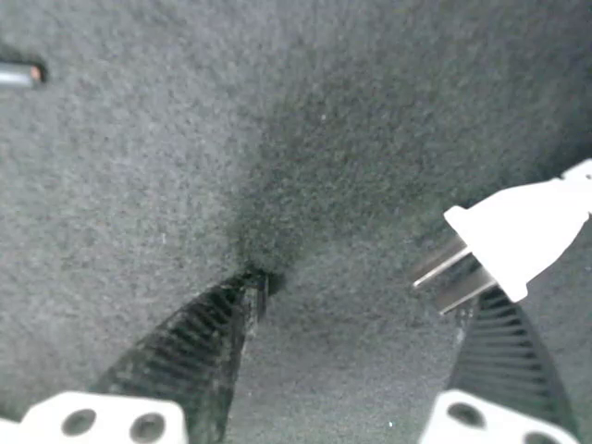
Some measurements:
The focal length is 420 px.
Q: Pixel (363, 119) — depth?
A: 3.6 inches.
Q: Tell me how far into the scene pixel (40, 117) sits, measured from the camera.
A: 3.6 inches.
Q: Along the viewing direction, how far away is pixel (40, 149)?
A: 3.8 inches.
Q: What's the distance to pixel (385, 373) from the camera position?
A: 5.5 inches.
